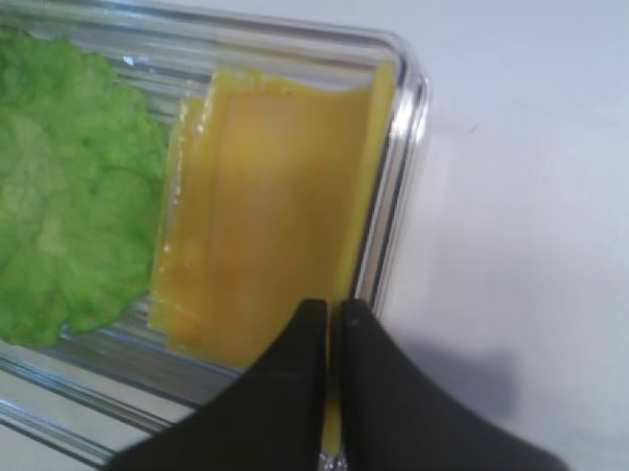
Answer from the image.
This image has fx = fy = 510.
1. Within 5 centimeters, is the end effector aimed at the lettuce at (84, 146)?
No.
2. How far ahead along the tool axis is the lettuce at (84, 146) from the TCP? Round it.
3 inches.
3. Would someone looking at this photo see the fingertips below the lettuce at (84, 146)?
Yes.
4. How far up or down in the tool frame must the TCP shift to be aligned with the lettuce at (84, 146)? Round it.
Up by 1 inch.
